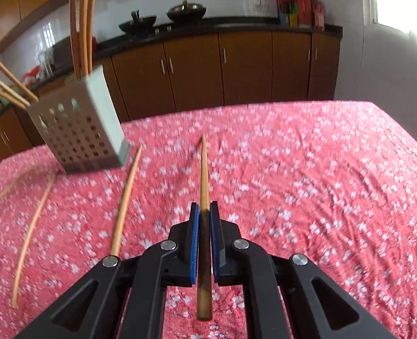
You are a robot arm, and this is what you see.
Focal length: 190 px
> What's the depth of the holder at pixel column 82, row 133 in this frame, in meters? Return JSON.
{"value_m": 0.214}
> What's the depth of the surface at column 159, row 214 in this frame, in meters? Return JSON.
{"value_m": 0.198}
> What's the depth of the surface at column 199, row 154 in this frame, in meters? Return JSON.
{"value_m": 0.266}
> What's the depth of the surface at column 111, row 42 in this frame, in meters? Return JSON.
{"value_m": 1.288}
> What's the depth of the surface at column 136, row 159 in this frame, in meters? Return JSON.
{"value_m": 0.266}
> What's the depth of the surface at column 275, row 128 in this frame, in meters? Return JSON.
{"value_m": 0.299}
